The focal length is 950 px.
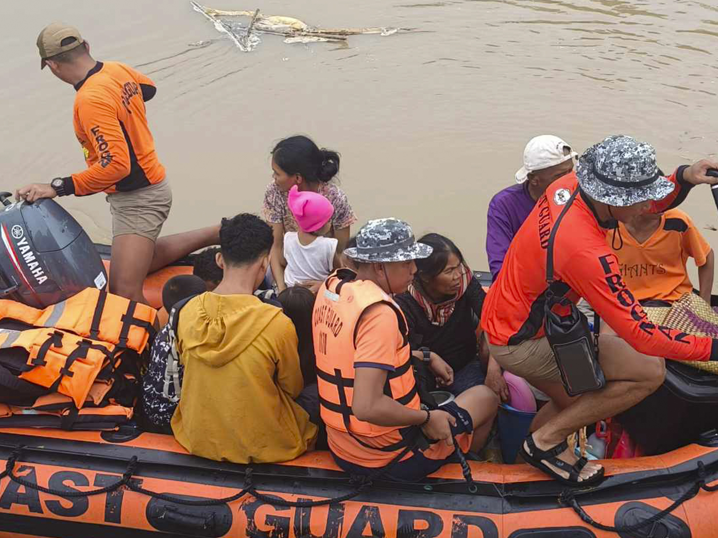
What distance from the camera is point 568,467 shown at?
3.54 m

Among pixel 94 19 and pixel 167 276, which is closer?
pixel 167 276

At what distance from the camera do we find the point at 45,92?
7.93 m

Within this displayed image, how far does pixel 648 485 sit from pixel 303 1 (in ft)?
21.8

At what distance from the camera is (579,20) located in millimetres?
8239

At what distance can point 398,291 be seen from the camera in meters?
3.30

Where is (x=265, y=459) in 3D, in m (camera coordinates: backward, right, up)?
(-3.72, -0.36, -0.73)

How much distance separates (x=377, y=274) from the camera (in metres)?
3.26

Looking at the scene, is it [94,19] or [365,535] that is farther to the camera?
[94,19]

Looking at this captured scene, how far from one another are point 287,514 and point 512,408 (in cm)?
100

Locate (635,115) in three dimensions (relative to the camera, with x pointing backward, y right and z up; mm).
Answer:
(-6897, 2044, 1138)

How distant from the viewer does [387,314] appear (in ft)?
10.4

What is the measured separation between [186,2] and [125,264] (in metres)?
5.10

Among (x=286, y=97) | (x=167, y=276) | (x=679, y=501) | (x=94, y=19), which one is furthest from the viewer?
(x=94, y=19)

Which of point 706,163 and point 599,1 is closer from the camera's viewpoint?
point 706,163

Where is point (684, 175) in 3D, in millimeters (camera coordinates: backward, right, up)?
(-3653, 1270, 364)

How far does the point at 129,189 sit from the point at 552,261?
2390mm

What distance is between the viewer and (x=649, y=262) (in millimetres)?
4038

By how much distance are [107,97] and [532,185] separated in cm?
199

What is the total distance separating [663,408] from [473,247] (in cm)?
232

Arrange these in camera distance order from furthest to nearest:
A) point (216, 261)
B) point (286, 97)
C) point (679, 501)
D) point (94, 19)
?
point (94, 19) > point (286, 97) > point (216, 261) > point (679, 501)

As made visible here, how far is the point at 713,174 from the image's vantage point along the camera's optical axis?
3.48 meters

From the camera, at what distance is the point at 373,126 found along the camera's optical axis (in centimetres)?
716
